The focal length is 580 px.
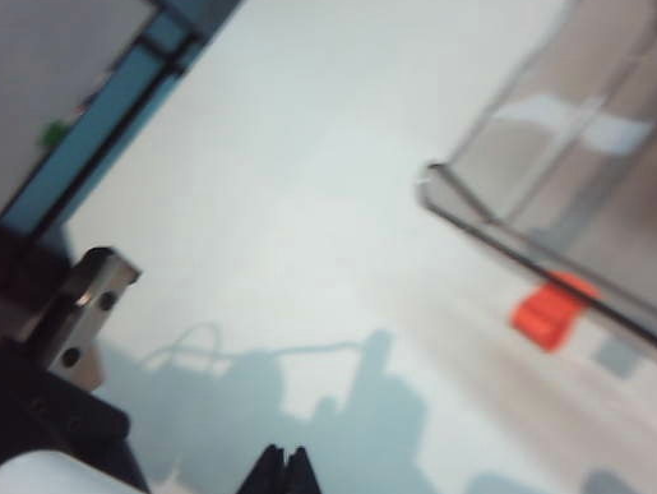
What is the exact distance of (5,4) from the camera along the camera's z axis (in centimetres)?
216.0

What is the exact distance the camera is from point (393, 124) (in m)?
0.417

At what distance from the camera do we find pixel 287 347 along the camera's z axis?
0.369m

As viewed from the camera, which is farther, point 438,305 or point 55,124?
point 55,124

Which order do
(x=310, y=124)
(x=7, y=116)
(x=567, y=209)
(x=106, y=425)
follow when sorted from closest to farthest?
(x=106, y=425), (x=567, y=209), (x=310, y=124), (x=7, y=116)

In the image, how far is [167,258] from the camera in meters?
0.547

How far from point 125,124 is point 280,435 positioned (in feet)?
8.608

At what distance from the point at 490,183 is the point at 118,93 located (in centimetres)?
272.4

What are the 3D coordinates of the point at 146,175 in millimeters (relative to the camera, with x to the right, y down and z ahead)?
(-217, -85, 696)

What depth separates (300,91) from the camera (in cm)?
54.2

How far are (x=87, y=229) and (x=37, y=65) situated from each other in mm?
1884

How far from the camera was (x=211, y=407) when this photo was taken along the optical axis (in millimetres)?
389

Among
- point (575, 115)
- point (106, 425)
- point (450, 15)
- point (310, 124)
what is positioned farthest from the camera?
point (310, 124)

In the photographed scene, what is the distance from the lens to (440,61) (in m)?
0.417

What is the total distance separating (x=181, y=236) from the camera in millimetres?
551

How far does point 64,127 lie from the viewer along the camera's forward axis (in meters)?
2.407

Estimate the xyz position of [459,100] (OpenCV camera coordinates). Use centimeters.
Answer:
(8.7, -9.7, 38.1)

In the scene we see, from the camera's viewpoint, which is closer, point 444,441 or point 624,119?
point 444,441

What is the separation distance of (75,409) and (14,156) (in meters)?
2.519

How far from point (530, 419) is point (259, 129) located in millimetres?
396

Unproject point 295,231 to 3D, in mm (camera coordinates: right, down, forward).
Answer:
(-25, -11, 431)

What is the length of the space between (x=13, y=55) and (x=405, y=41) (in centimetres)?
223.7

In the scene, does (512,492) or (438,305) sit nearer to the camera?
(512,492)
